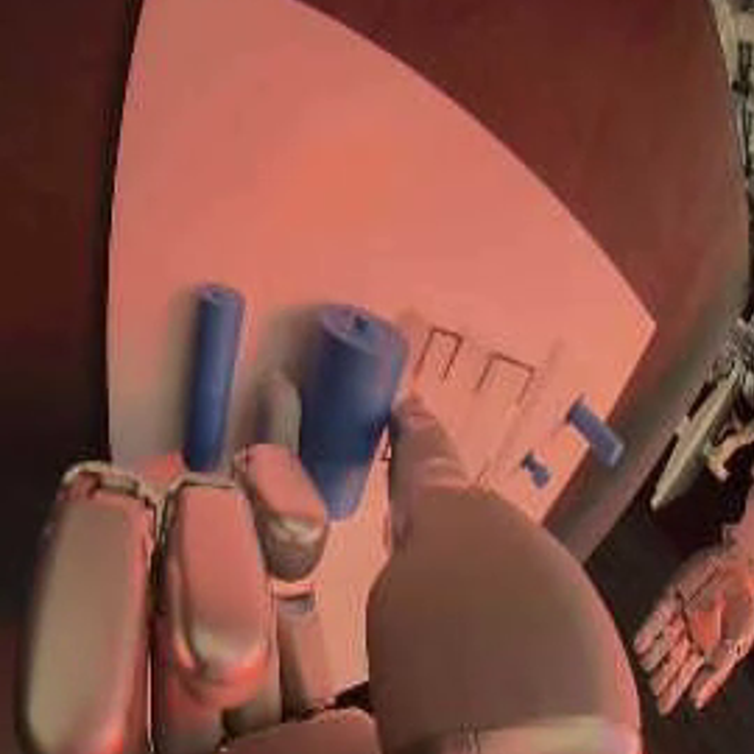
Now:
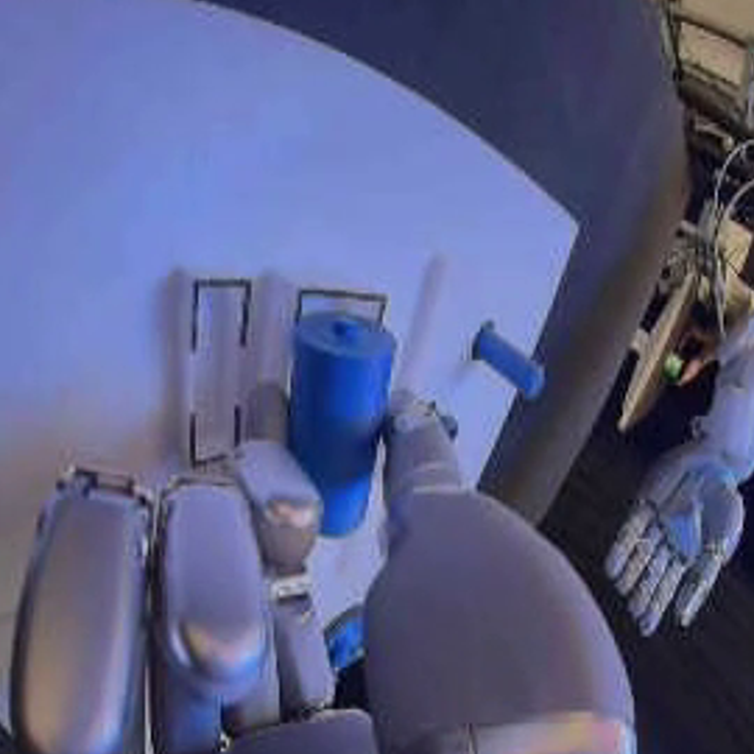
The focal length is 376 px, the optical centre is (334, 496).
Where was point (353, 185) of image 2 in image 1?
[515, 275]
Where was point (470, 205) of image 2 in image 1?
[585, 302]
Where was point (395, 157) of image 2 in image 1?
[546, 258]
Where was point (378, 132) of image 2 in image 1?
[540, 236]
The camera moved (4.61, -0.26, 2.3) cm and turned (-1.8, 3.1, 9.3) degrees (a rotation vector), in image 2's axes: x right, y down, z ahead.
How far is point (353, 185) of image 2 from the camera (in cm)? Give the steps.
In image 1: (515, 275)
Lens distortion: too large to triangulate
Depth by eye ≈ 10.8 cm
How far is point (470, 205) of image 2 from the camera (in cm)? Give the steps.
In image 1: (585, 302)
Lens distortion: too large to triangulate
Depth by eye ≈ 13.9 cm
